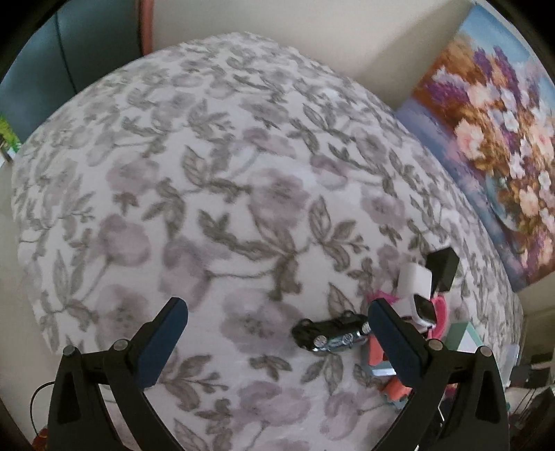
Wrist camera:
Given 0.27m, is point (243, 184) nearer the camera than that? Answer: Yes
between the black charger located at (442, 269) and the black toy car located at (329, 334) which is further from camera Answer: The black charger
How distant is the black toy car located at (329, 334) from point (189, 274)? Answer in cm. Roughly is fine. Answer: 13cm
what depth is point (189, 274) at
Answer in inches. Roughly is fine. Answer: 7in
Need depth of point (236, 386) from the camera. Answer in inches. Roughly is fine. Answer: 6in
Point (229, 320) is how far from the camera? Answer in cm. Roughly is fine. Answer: 17cm
